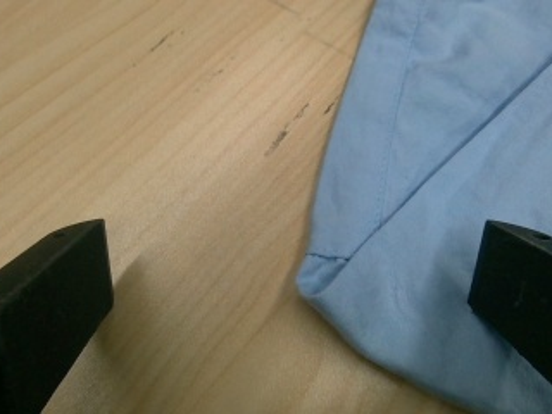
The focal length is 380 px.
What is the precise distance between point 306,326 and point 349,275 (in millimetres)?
19

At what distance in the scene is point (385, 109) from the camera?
0.118 m

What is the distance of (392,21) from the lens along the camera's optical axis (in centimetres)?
14.3

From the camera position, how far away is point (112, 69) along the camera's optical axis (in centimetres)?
12.8

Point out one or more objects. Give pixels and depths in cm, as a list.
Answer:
- shirt (340, 266): 9.4 cm

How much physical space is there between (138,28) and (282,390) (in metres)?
0.132

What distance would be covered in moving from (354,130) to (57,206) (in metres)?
0.093

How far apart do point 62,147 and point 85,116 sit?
0.043ft

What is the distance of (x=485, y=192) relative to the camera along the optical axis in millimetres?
104

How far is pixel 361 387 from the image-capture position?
93 mm

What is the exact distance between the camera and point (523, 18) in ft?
0.486

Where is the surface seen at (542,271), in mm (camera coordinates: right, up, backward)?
(50, -12, -72)

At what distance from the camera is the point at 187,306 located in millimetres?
97

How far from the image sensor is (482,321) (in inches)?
3.51

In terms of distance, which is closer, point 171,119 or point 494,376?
point 494,376

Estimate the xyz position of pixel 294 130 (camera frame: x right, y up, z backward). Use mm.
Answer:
(6, 25, -123)

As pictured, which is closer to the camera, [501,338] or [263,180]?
[501,338]
